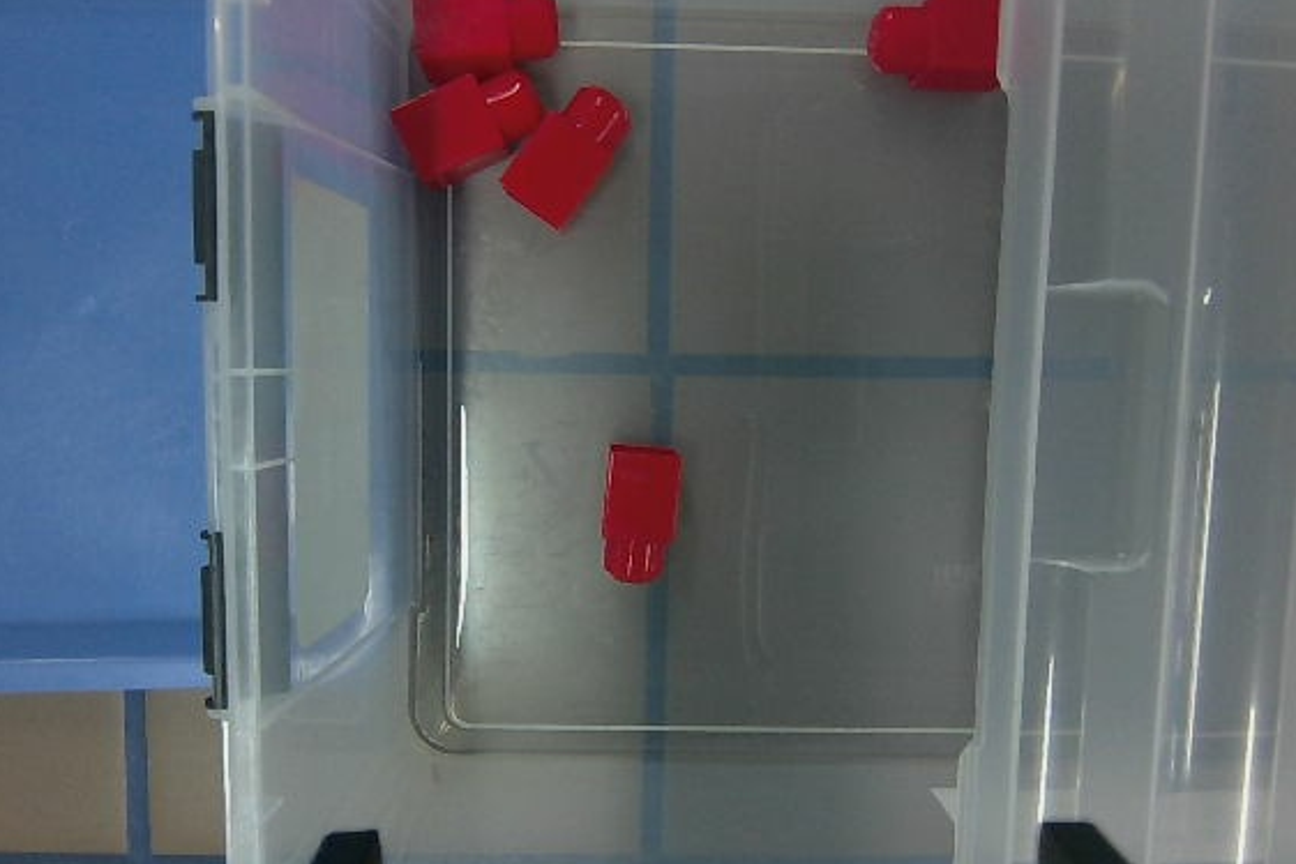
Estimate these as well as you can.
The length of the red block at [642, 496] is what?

2.3 inches.

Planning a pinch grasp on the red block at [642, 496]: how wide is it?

1.2 inches.

